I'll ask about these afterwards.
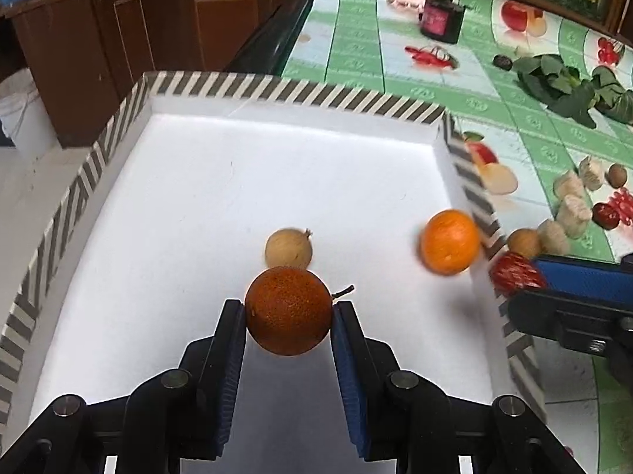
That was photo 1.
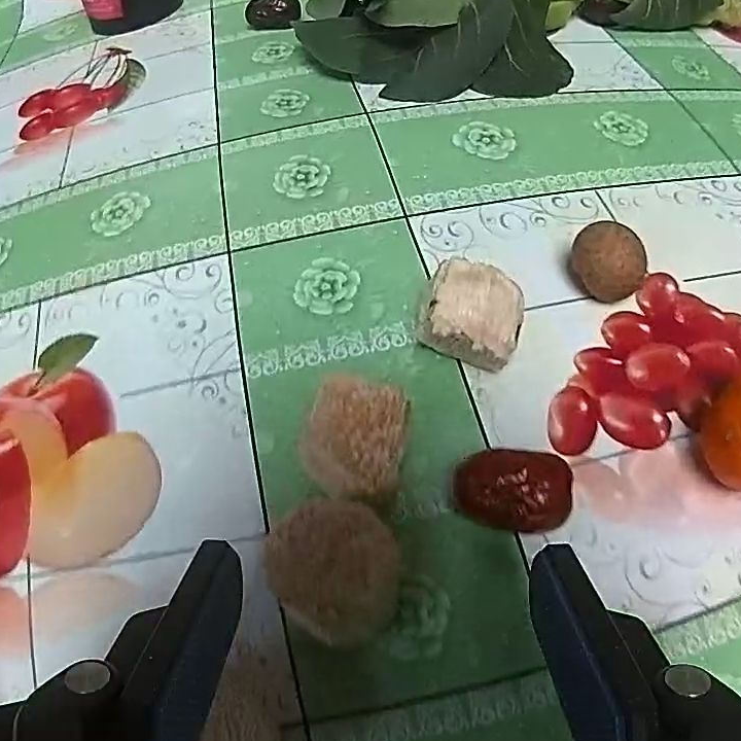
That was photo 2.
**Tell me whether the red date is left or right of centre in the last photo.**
right

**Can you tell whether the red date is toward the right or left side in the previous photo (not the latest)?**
right

